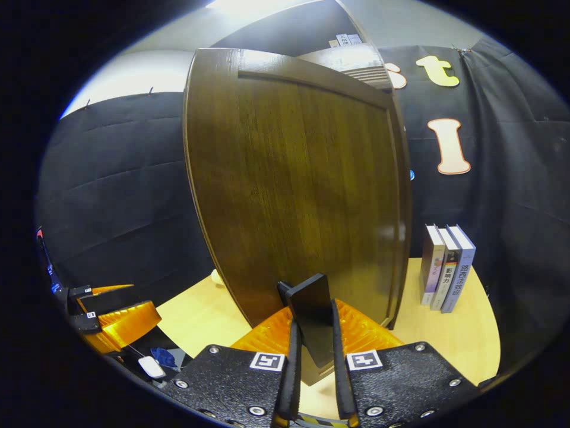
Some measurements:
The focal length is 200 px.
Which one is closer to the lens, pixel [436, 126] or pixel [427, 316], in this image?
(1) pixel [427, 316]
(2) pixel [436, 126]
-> 1
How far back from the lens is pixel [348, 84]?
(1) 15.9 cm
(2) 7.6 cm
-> 1
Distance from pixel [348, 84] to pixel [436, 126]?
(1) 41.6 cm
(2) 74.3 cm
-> 2
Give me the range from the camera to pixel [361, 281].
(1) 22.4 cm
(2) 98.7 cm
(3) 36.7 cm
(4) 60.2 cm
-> 1
